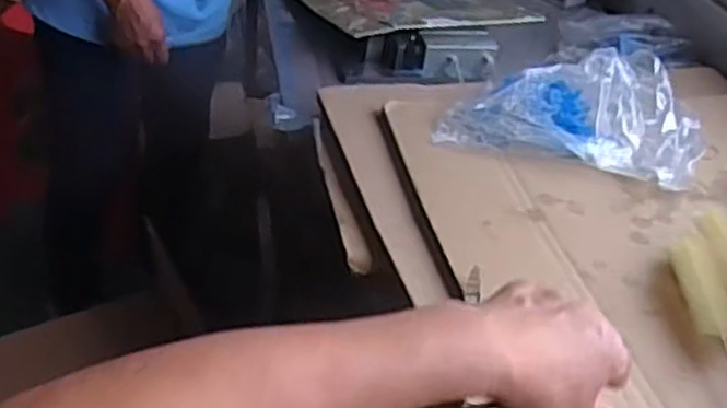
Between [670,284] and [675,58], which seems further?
[675,58]

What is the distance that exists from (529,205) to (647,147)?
180 millimetres

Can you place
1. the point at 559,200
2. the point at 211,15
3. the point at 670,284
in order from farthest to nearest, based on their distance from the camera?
the point at 211,15, the point at 559,200, the point at 670,284

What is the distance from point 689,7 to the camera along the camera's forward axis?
1.302m

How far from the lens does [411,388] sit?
1.357 feet

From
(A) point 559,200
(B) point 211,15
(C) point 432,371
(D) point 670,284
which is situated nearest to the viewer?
(C) point 432,371

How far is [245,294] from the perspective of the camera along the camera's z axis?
2.023 m

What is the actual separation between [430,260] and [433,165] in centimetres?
15.6

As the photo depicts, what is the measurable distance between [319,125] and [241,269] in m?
1.092

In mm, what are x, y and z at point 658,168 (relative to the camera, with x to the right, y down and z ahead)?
(330, -40, 932)

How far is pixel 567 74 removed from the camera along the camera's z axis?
1.030m

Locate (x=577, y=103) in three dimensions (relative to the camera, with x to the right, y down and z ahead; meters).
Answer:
(0.258, -0.123, 0.997)

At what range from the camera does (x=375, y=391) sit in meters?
0.401

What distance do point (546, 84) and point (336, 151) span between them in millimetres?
280

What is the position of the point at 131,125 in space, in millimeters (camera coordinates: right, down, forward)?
(-442, -150, 1510)

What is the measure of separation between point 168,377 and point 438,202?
57.1 cm

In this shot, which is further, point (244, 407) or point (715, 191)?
point (715, 191)

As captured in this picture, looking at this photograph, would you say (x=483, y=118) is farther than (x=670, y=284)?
Yes

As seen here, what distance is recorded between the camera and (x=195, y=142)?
1555 mm

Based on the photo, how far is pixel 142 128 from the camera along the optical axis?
1517mm

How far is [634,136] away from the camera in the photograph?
3.190 ft

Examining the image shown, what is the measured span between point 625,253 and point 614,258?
0.67 inches

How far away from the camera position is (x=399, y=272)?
0.810 m
